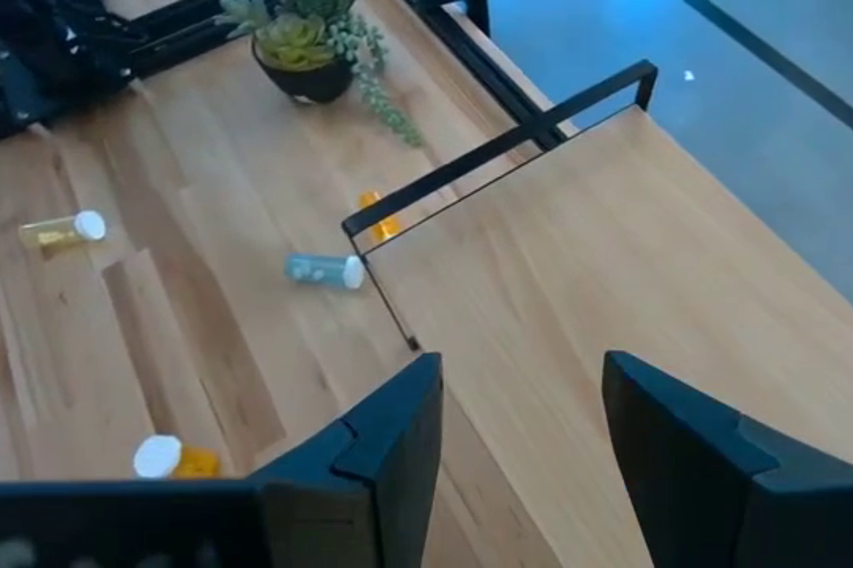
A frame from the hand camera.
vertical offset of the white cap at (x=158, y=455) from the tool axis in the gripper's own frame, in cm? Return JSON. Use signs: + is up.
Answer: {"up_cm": -16.3}
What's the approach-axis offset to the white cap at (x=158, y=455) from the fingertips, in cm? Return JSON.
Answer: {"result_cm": 17.2}
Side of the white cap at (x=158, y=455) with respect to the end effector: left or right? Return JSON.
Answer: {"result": "left"}
